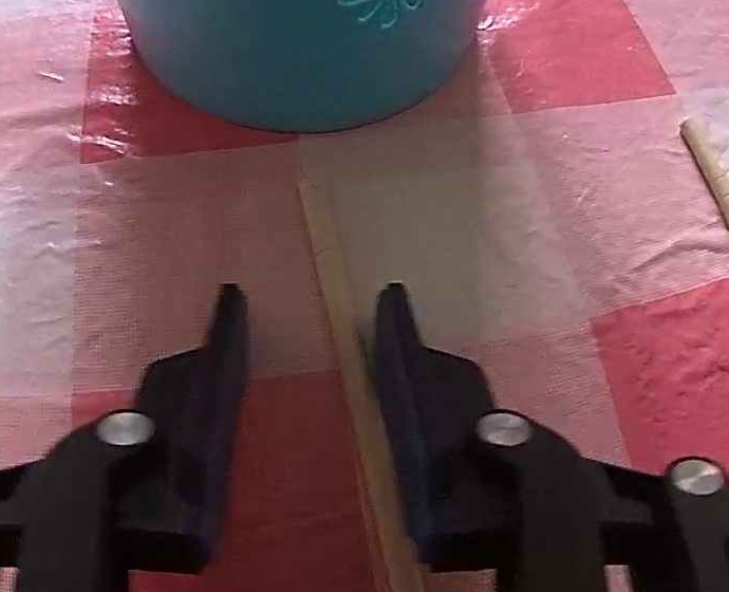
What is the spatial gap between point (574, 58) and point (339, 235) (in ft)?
0.287

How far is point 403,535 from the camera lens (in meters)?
0.118

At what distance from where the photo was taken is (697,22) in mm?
179

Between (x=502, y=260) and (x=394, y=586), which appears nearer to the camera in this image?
(x=394, y=586)

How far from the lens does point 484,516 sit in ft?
0.250

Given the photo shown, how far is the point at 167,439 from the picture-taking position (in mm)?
83

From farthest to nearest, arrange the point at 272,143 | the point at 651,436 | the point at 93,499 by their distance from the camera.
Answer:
the point at 272,143
the point at 651,436
the point at 93,499

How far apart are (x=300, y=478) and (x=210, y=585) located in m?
0.027

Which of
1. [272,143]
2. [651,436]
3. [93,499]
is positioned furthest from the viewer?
[272,143]

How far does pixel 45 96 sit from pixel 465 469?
0.139m

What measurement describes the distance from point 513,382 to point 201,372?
0.216 ft

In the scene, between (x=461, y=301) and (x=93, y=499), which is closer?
(x=93, y=499)

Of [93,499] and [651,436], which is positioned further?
[651,436]

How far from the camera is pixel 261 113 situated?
0.146 meters

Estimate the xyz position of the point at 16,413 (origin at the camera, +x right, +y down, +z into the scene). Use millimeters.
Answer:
(-70, 28, 120)

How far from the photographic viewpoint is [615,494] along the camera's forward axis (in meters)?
0.081

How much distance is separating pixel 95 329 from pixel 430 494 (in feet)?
0.273

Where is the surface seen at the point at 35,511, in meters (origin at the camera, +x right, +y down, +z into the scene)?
(-0.036, 0.027, 0.065)

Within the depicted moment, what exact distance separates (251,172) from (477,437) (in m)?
0.089

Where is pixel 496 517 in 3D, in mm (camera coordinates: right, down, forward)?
(16, 28, 76)

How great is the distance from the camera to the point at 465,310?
0.138 meters

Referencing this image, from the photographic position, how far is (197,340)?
0.427ft

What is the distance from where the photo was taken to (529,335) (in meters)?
0.137
